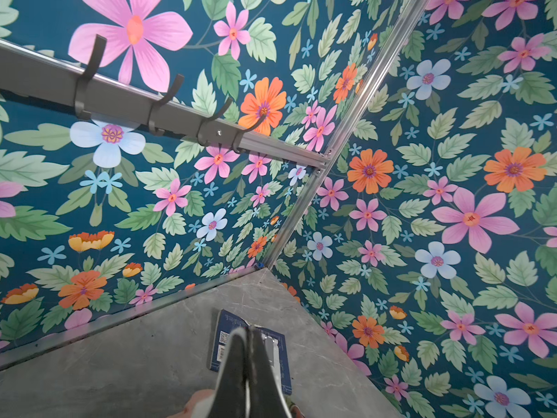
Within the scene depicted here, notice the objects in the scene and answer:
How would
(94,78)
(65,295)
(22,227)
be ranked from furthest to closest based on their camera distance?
(65,295), (22,227), (94,78)

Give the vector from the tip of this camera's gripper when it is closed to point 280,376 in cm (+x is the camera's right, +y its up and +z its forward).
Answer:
(1.3, -28.6, 41.1)

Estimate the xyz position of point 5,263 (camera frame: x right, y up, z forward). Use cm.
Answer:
(-35.5, -6.6, 25.9)

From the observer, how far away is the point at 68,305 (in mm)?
357

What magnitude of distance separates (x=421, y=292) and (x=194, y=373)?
1.896ft

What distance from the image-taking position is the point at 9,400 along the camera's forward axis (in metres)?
0.266

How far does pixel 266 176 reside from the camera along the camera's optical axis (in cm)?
59.4

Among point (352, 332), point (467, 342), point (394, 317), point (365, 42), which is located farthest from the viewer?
point (352, 332)

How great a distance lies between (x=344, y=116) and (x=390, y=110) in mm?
114

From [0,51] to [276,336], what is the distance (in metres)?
0.638

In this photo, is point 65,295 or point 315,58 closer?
point 65,295

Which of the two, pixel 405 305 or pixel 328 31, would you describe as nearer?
pixel 328 31

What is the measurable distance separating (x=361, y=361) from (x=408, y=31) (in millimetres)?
856

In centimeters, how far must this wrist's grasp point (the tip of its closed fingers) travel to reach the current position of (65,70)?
26.5

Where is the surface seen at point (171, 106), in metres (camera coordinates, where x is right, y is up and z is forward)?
(-0.135, 0.120, 0.277)

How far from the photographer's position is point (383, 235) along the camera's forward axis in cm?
69.2

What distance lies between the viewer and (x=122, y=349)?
0.389m

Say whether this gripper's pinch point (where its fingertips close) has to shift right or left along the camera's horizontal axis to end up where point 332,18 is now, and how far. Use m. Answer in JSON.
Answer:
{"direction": "right", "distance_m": 0.108}

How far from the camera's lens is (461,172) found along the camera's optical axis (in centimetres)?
59.9

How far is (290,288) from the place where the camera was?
0.861 meters

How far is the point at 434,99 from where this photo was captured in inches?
24.37

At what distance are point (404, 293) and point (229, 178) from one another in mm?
549

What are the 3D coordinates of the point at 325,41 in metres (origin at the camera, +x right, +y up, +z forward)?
(0.087, 0.302, 0.467)

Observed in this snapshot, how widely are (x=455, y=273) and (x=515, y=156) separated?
0.867ft

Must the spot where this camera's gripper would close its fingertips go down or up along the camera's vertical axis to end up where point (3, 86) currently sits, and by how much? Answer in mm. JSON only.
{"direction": "up", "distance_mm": 146}

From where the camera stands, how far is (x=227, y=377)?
0.222ft

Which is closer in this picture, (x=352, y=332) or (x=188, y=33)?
(x=188, y=33)
